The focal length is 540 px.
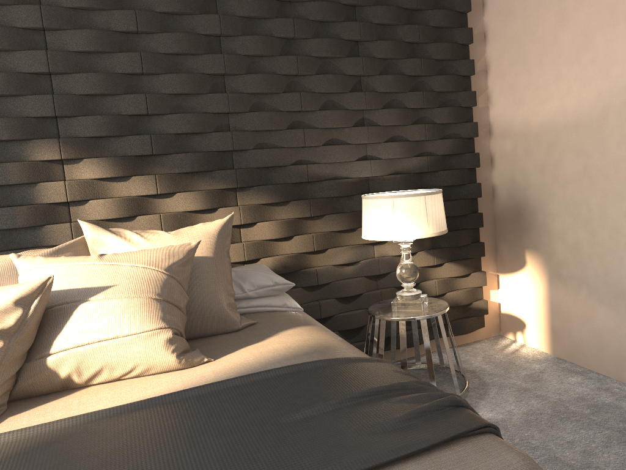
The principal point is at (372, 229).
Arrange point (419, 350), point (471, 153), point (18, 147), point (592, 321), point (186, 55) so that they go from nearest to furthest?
point (18, 147), point (186, 55), point (592, 321), point (419, 350), point (471, 153)

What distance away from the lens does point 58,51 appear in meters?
2.49

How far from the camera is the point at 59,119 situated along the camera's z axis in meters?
2.54

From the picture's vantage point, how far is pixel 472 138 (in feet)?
11.7

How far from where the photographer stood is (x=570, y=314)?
3.19 m

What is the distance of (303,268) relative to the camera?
3100 millimetres

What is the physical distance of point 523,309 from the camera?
357 cm

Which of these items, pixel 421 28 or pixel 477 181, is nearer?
pixel 421 28

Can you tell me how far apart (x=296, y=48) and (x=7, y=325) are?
2041mm

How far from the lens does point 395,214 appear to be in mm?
2684

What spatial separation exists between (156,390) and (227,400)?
308 millimetres

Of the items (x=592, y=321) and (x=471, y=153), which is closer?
(x=592, y=321)

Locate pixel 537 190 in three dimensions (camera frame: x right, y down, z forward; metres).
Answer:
(1.02, -0.24, 3.32)

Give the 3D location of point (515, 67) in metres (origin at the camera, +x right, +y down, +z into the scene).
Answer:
(0.90, -1.02, 3.37)

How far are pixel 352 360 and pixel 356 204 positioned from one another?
1.56 m

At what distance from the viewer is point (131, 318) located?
174 centimetres

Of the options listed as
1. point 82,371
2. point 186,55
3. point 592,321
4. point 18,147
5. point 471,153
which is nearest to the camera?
point 82,371

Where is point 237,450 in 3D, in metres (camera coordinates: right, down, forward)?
(-0.31, 0.50, 1.22)

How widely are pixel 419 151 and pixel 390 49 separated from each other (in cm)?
64

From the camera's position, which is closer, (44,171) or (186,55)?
(44,171)

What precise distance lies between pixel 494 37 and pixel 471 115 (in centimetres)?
52

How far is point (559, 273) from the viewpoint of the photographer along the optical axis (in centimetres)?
323

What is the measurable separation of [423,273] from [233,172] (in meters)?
1.36
